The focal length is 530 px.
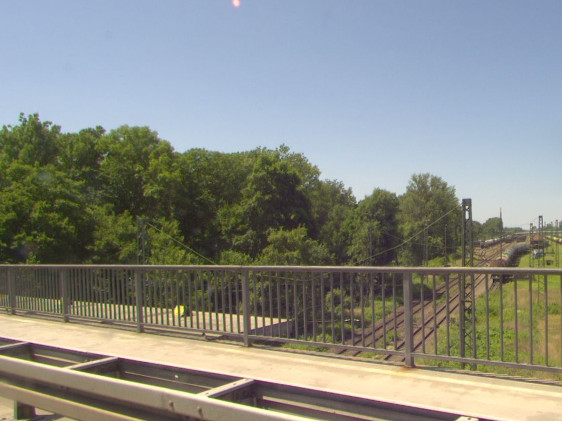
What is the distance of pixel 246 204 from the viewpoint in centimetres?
6968

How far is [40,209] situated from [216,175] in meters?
33.7

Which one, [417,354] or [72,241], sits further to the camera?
[72,241]

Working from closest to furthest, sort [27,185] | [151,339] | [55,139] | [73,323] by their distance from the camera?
[151,339] → [73,323] → [27,185] → [55,139]

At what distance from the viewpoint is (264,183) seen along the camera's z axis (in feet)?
233

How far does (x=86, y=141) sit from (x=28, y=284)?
2404 inches

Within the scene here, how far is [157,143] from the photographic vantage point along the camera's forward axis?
74.5 meters

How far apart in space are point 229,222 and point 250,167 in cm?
1008

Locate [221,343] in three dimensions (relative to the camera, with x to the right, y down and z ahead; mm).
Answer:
(-773, 1697, 7142)

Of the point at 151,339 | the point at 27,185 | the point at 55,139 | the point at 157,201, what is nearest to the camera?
the point at 151,339

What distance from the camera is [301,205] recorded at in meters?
78.1

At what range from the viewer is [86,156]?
2730 inches

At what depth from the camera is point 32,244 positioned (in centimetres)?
4445

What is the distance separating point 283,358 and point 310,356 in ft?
10.1

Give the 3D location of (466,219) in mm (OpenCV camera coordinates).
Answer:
(8242, 335, 22666)

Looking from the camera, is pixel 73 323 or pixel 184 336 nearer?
pixel 184 336

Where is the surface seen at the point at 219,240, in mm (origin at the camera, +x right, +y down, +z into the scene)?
(-7763, 3792, 71711)

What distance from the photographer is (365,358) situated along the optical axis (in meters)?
41.0

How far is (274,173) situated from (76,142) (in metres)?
23.4

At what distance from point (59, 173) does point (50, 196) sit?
2.47m

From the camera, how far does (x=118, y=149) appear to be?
6937 cm

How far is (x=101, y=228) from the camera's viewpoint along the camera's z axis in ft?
183

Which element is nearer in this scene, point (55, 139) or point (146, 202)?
point (55, 139)
